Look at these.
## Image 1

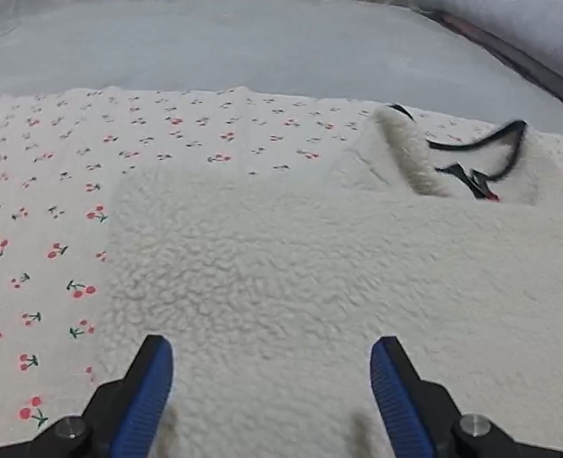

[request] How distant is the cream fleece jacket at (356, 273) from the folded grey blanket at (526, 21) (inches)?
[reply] Roughly 38.2 inches.
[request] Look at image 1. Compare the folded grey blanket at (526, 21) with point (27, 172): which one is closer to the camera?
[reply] Point (27, 172) is nearer.
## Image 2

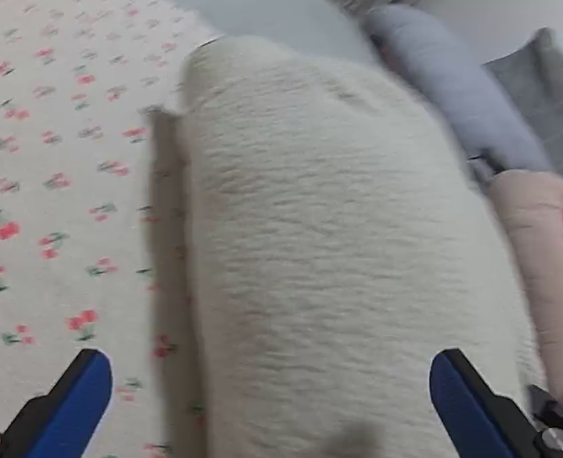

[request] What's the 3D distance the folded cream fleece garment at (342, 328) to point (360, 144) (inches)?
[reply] Somewhere around 3.5 inches.
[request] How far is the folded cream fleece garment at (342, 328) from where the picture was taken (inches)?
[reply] It's 5.8 inches away.
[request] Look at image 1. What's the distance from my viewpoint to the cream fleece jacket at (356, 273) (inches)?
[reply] The camera is 7.2 inches from the cream fleece jacket at (356, 273).
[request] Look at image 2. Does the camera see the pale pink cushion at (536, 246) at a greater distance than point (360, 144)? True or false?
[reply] True
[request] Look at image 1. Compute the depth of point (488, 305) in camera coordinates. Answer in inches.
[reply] Close to 7.0 inches.
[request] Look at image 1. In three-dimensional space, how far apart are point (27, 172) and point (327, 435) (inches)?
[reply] 12.1 inches
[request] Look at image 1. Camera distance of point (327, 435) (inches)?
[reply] It's 4.9 inches away.
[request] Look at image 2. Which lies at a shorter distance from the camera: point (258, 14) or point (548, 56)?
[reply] Going with point (258, 14).
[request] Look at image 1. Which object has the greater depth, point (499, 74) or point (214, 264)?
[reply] Point (499, 74) is deeper.
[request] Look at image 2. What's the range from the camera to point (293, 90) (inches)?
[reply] 8.4 inches from the camera.
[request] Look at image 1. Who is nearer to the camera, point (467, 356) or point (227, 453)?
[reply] Point (227, 453), it seems.
